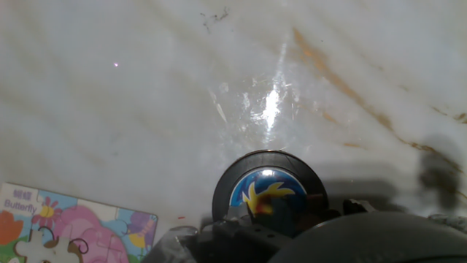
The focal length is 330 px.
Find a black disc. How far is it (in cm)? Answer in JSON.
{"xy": [268, 172], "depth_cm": 20.0}
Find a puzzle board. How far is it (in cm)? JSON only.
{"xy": [109, 232], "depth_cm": 24.0}
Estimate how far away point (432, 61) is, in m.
0.227
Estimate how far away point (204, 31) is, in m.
0.242
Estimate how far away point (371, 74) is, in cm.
23.0
